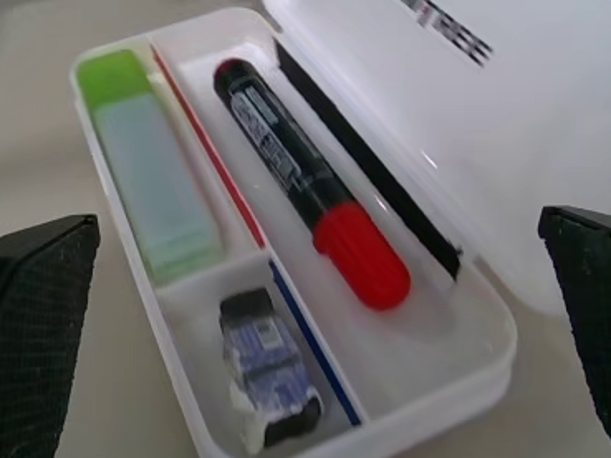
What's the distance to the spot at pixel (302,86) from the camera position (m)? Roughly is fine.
approx. 0.27m
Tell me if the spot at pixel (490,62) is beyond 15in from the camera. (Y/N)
N
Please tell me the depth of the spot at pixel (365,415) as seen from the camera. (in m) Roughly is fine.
approx. 0.18m
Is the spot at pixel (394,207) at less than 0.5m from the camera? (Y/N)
Y
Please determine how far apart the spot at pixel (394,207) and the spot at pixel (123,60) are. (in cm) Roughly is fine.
approx. 13cm
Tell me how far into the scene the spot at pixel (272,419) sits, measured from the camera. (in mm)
approx. 176mm
